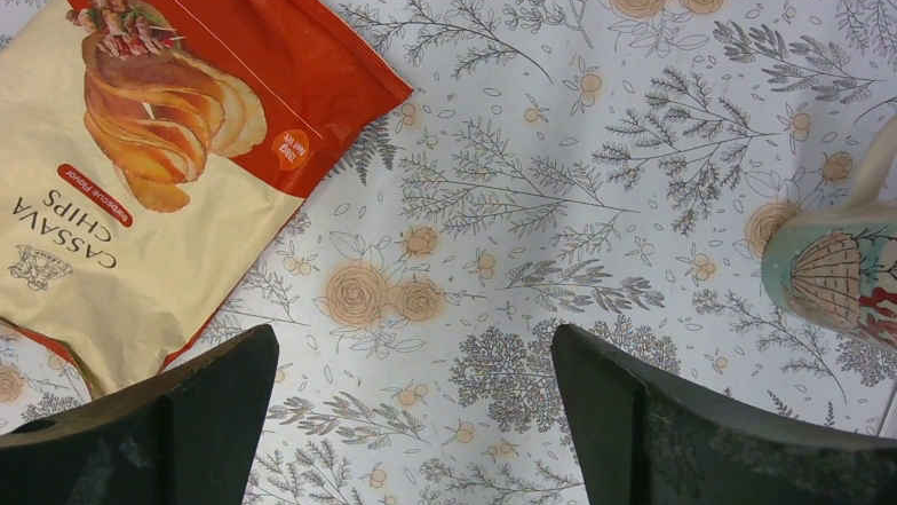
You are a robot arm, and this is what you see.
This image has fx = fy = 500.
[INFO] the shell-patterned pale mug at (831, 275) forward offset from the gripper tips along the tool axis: 9 centimetres
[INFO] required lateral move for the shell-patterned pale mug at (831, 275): Right
